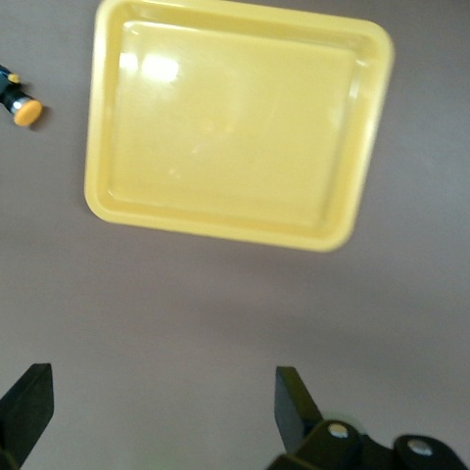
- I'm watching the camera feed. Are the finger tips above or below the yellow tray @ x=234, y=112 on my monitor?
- Below
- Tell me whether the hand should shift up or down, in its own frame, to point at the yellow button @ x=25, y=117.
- Up
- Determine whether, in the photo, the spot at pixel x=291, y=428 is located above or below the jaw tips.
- Below
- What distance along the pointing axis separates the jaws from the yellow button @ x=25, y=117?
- About 31.1 cm
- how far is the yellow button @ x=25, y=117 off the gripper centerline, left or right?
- Left by 18.6 cm
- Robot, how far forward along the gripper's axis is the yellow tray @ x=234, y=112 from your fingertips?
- About 32.6 cm
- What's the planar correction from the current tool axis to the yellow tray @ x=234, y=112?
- Right by 6.6 cm, up by 17.7 cm
